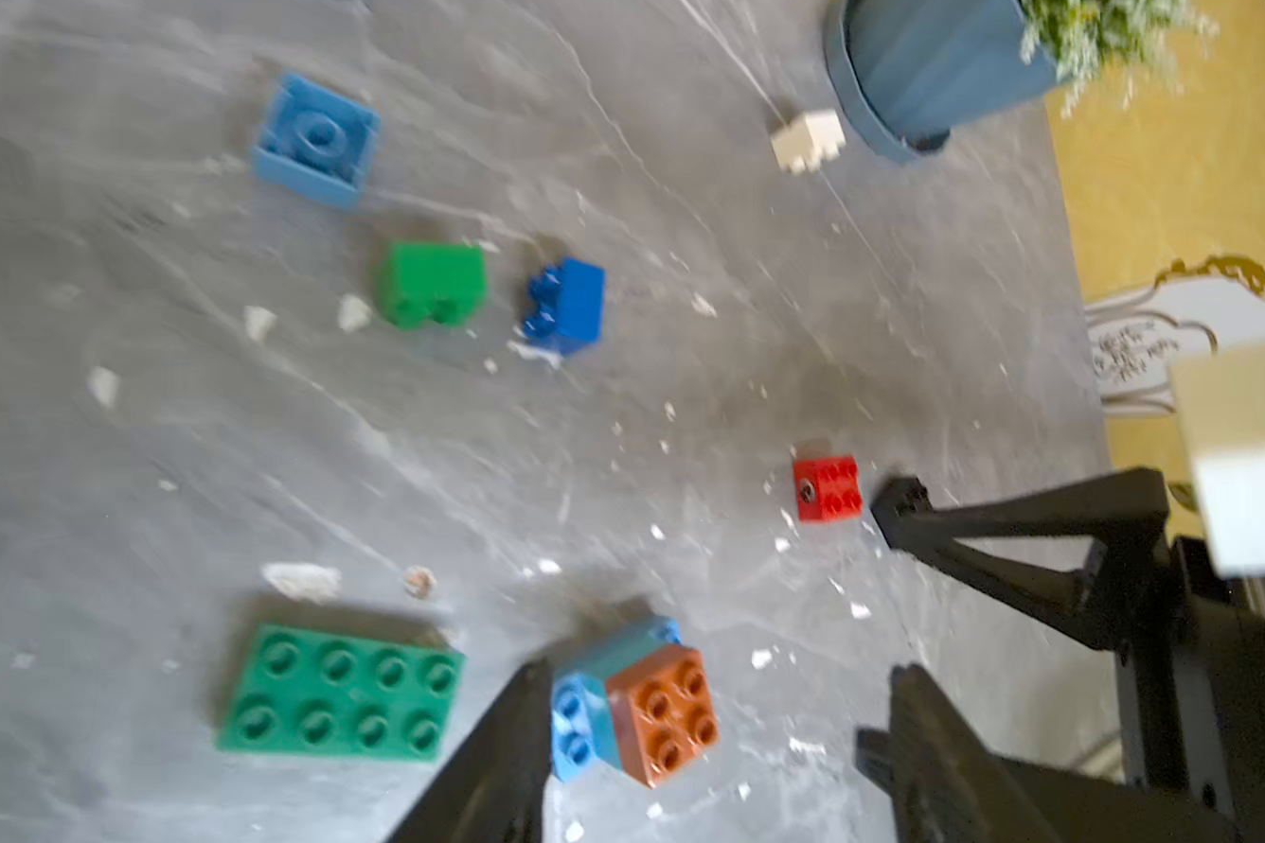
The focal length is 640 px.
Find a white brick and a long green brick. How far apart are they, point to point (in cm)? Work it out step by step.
White brick: at (809, 142), depth ≈ 38.6 cm
Long green brick: at (344, 697), depth ≈ 19.8 cm
Difference in the image plane ≈ 27.9 cm
Depth difference = 38.6 - 19.8 = 18.8 cm
Straight-line distance = √(difference in the image plane² + depth difference²) = √(27.9² + 18.8²) = 33.6 cm
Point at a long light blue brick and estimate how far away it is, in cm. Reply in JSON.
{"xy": [579, 721], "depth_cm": 24.0}
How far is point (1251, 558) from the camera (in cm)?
9.8
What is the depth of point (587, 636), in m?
0.269
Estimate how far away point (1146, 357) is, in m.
0.669
